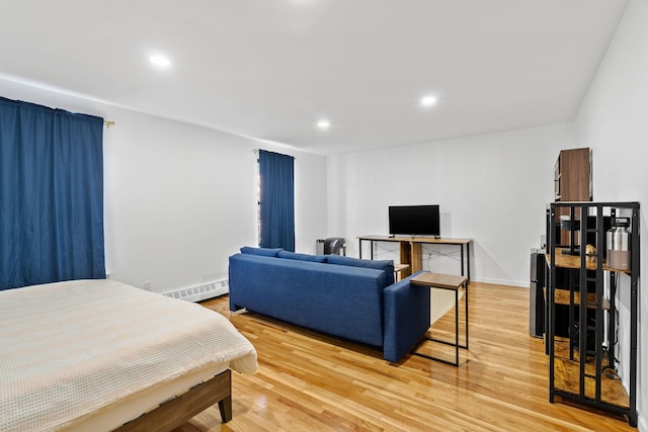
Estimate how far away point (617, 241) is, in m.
1.78
